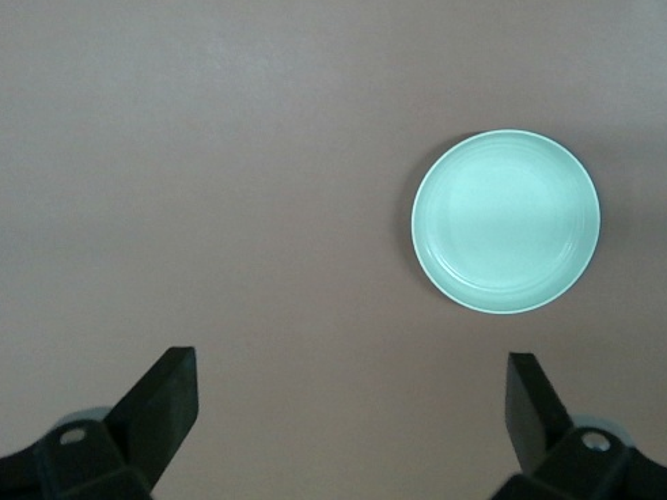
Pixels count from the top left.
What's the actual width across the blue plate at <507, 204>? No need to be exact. about 8in
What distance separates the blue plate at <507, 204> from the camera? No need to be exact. about 23in
